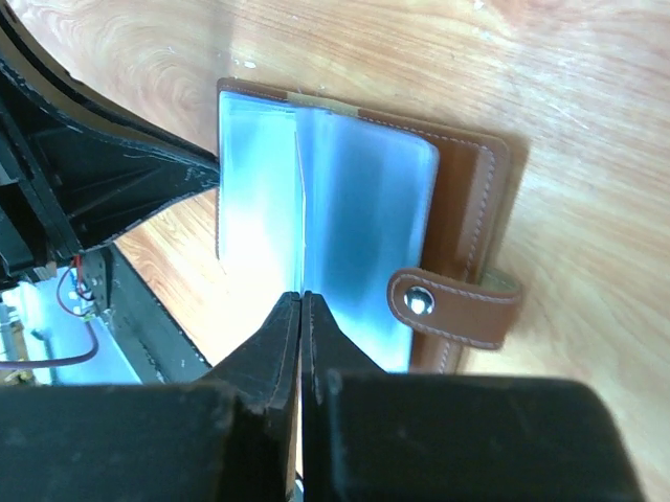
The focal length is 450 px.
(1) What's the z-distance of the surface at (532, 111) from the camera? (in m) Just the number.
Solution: 0.131
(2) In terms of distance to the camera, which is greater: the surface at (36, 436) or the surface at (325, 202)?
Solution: surface at (325, 202)
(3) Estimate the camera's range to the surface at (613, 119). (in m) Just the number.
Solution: 0.118
